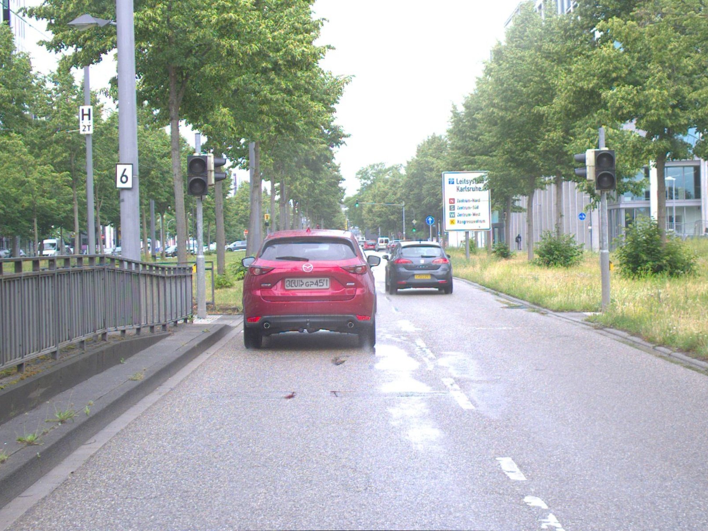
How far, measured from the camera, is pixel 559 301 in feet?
106

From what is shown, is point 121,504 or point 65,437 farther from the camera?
point 65,437

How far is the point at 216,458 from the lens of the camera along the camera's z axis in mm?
10582

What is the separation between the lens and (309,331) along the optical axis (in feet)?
65.7

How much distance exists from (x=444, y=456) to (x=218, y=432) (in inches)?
83.2

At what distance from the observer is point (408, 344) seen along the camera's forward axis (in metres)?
21.8

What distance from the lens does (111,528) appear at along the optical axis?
8145 mm

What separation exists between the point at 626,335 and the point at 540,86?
127 ft

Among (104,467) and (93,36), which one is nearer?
(104,467)

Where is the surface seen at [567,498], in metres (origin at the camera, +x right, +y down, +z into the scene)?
(1.26, 1.37, 8.98)

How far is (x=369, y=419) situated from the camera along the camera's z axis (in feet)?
41.8

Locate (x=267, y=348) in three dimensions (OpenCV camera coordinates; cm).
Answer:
(-116, 110, 2037)

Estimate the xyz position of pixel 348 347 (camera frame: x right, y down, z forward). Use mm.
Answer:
(-79, 1110, 20625)

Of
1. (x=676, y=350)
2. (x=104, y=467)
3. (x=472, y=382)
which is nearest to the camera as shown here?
(x=104, y=467)

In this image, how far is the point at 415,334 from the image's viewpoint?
2386 cm

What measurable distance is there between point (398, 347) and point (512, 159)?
49.8 meters

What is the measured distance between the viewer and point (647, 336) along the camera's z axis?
22.2 meters

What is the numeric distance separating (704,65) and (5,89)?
969 inches

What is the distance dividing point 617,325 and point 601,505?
15.7m

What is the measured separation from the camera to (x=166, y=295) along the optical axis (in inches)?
834

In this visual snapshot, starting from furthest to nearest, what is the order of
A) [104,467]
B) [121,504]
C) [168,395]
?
[168,395] > [104,467] > [121,504]

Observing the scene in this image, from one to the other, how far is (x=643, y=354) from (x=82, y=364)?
8454 millimetres

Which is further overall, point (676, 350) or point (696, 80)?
point (696, 80)
